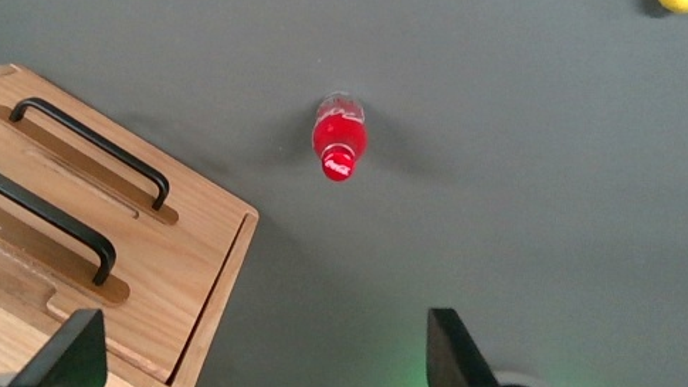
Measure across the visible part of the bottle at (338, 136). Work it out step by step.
True size ≈ 5.2 cm
Opposite edges: (312, 136), (366, 136)
Apparent size = 366 − 312 = 54 px
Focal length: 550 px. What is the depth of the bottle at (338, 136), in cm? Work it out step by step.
Depth = focal length × true size ÷ apparent size = 550 × 5.2 ÷ 54 = 53.0 cm
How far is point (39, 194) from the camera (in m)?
0.447
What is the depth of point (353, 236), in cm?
67.2
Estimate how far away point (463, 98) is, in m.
0.615
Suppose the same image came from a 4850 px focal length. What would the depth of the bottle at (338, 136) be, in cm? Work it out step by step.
Depth = focal length × true size ÷ apparent size = 4850 × 5.2 ÷ 54 = 467.0 cm
